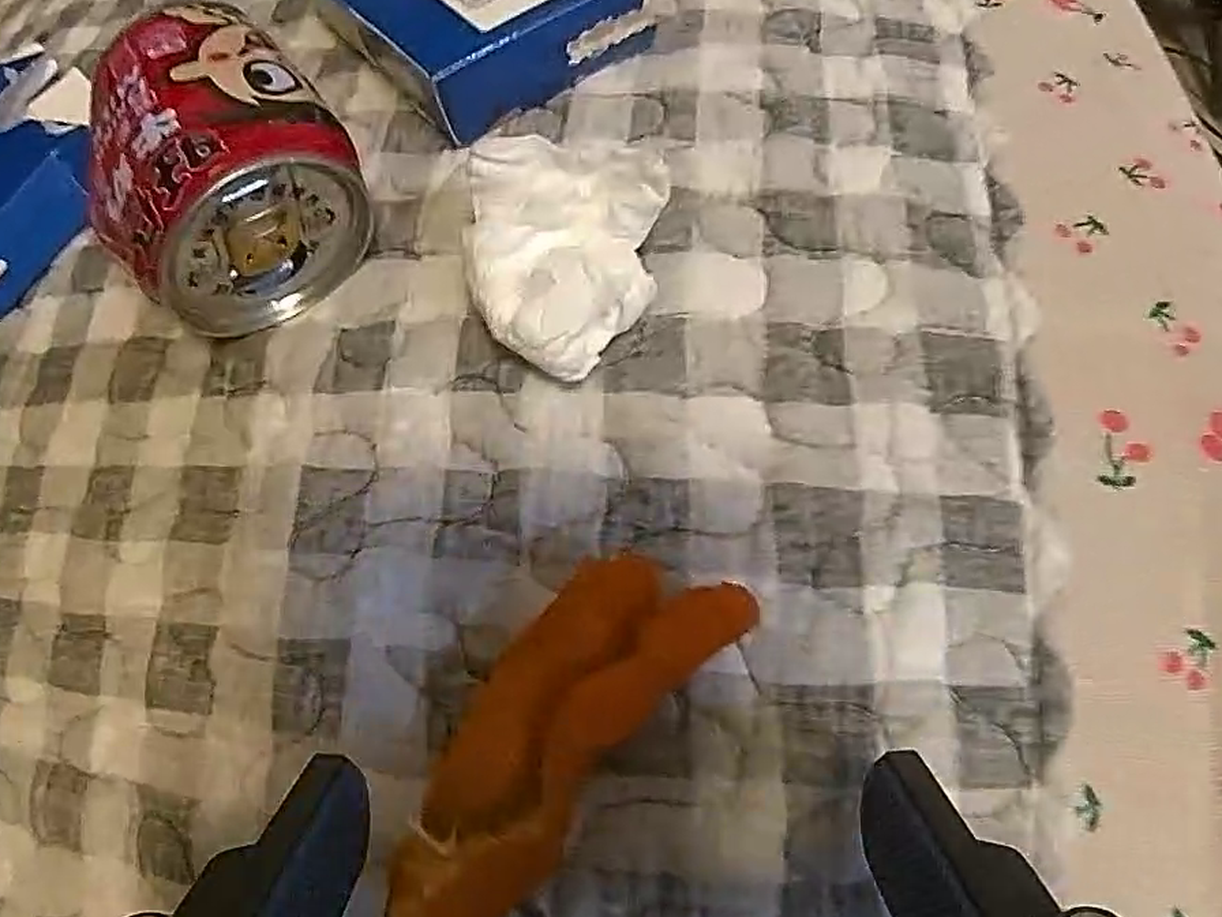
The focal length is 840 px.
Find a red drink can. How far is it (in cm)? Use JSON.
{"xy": [229, 195], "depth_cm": 13.3}
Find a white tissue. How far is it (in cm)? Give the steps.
Location: (562, 214)
Opposite edges: (466, 249), (644, 268)
Size in the image = √((644 − 466)² + (268 − 249)²) = 179 px
Physical size ≈ 3.3 cm
Depth = focal length × physical size ÷ size in the image = 840 × 3.3 ÷ 179 = 15.5 cm
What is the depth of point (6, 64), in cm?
19.9
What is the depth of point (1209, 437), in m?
0.143
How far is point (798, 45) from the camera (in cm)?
17.8
